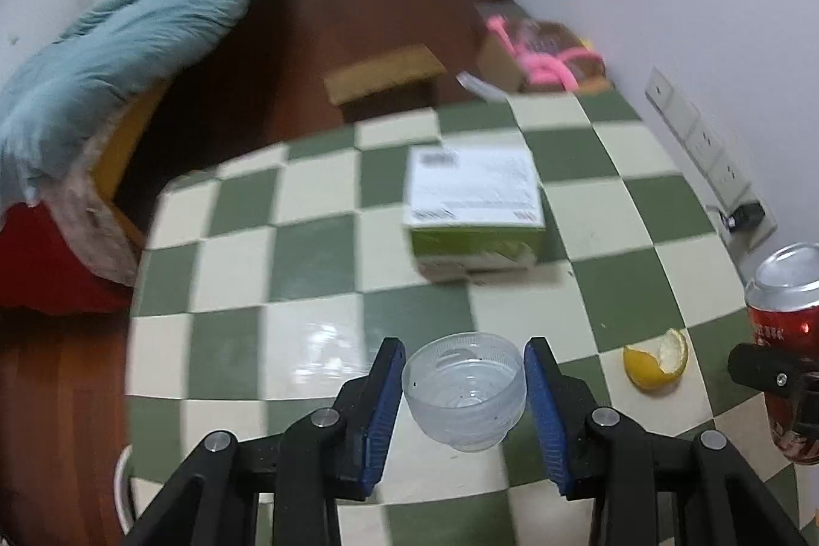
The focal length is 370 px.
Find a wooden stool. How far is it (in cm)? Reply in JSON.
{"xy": [388, 77], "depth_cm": 77.7}
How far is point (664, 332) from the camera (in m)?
0.24
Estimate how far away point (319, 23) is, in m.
1.42
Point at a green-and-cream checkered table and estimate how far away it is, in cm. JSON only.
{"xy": [316, 264], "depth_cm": 27.3}
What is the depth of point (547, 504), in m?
0.19
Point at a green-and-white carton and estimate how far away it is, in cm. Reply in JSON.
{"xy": [476, 210], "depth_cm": 22.5}
